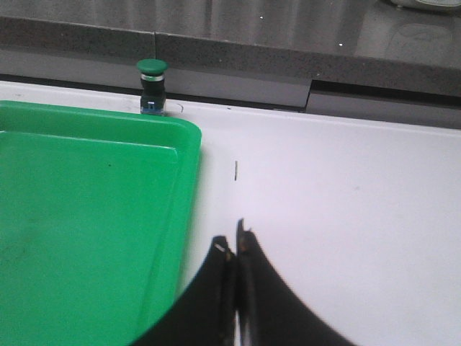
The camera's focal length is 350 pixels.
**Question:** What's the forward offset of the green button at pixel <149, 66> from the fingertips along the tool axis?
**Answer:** 0.343 meters

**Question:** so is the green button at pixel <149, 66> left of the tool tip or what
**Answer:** yes

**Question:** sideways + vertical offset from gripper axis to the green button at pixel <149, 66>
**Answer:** 0.100 meters left, 0.031 meters up

